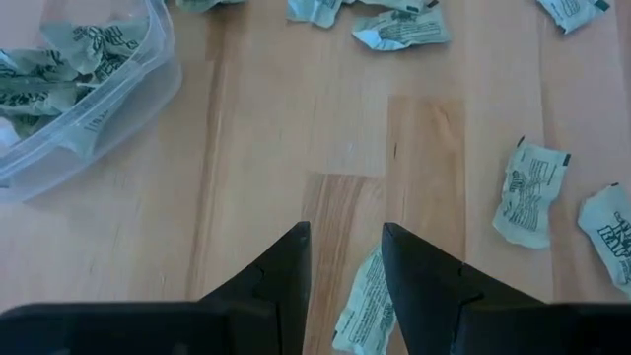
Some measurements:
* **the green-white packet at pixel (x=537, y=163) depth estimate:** 17 cm
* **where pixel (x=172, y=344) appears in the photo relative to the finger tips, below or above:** below
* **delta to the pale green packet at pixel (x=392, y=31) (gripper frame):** 3 cm to the right, 7 cm up, 10 cm forward
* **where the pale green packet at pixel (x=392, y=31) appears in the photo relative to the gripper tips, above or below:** above
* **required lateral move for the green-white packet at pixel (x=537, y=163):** right
